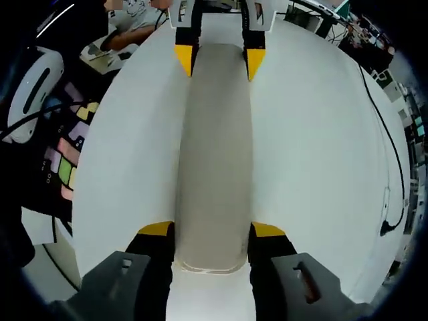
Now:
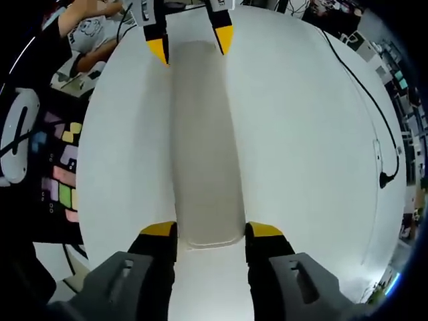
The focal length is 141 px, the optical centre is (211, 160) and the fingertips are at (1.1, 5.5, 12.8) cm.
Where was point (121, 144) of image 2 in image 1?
[132, 135]
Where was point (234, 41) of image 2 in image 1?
[264, 63]
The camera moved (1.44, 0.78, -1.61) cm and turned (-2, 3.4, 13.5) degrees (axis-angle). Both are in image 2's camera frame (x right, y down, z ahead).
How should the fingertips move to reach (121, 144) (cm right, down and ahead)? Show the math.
Match in image 1: (132, 135)
Lens distortion: too large to triangulate
Depth by eye ≈ 15.2 cm
Right of the camera ≈ -11.5 cm
Down from the camera ≈ -2.0 cm
From the fingertips = (right, down, depth) − fingertips = (-11.5, -2.0, 15.2) − (1.1, 5.5, 12.8) = (-12.6, -7.5, 2.4) cm
Between the fingers? no
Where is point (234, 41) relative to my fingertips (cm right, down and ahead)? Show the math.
Match in image 1: (264, 63)
Lens distortion: too large to triangulate
Depth by eye ≈ 17.7 cm
Right of the camera ≈ 3.9 cm
Down from the camera ≈ -20.7 cm
From the fingertips = (right, down, depth) − fingertips = (3.9, -20.7, 17.7) − (1.1, 5.5, 12.8) = (2.8, -26.2, 4.9) cm
Between the fingers? no
